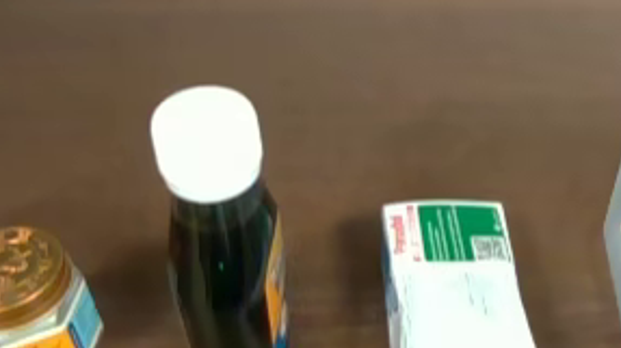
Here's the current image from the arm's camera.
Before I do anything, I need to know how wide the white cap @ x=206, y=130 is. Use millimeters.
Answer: 29 millimeters wide.
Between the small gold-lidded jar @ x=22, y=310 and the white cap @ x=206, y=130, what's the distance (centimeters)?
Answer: About 9.3 centimeters apart.
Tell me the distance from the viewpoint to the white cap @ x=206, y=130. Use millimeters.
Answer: Its depth is about 197 millimeters.
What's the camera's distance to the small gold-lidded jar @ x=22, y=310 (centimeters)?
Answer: Its depth is about 22.9 centimeters.
